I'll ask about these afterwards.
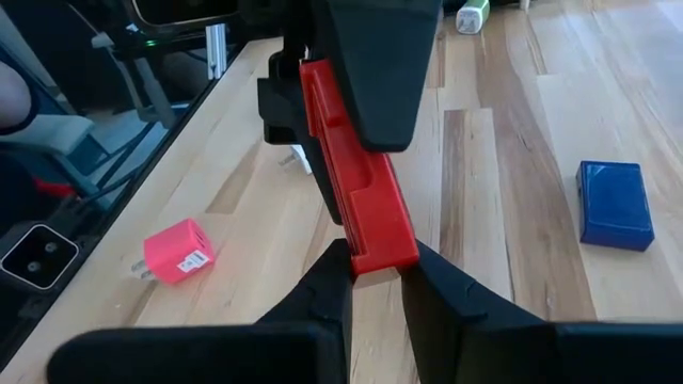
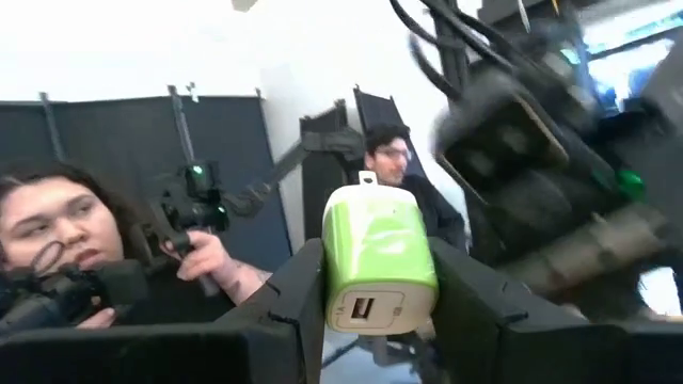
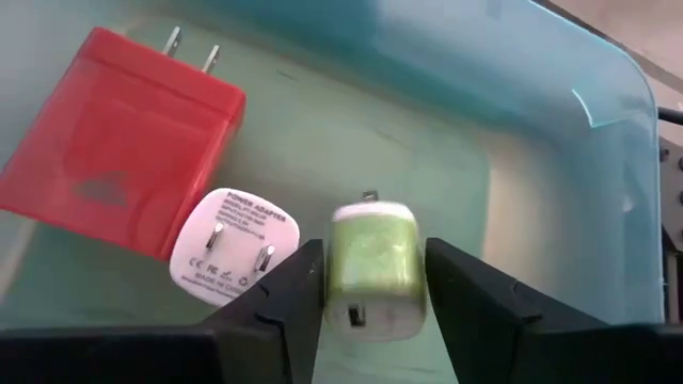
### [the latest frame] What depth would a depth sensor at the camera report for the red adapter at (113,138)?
roughly 9.2 cm

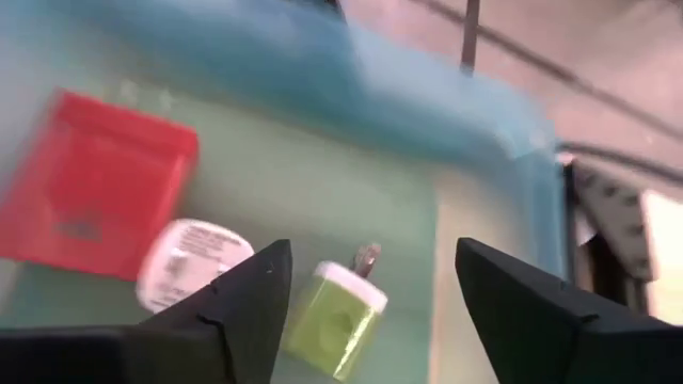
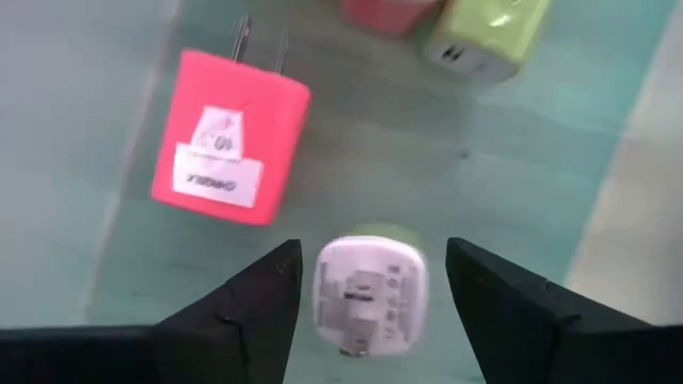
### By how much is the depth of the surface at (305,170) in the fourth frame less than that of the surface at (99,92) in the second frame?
202.1 cm

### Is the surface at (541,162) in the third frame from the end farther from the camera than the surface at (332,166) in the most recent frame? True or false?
true

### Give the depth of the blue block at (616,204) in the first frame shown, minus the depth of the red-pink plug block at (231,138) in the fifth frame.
13.2 cm

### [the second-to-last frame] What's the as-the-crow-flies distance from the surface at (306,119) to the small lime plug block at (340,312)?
roughly 9.5 cm

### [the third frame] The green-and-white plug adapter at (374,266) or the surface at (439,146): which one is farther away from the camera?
the surface at (439,146)

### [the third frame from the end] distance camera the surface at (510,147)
roughly 17.2 cm

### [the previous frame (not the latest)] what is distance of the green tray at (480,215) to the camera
roughly 19.4 cm

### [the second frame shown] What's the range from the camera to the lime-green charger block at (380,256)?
roughly 8.7 cm

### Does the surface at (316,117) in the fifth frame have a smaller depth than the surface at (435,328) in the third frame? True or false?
true

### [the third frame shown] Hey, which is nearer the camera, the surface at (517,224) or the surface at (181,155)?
the surface at (181,155)

